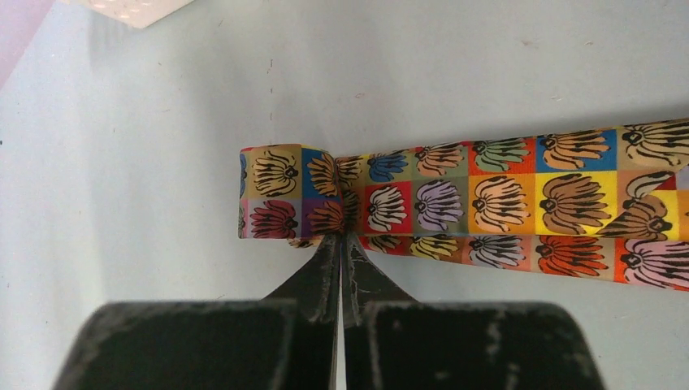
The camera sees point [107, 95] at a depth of 12.1 in.
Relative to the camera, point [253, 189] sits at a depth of 5.2 in.
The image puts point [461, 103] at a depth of 5.6 in.
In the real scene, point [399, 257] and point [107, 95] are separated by 12.0 in, point to point.
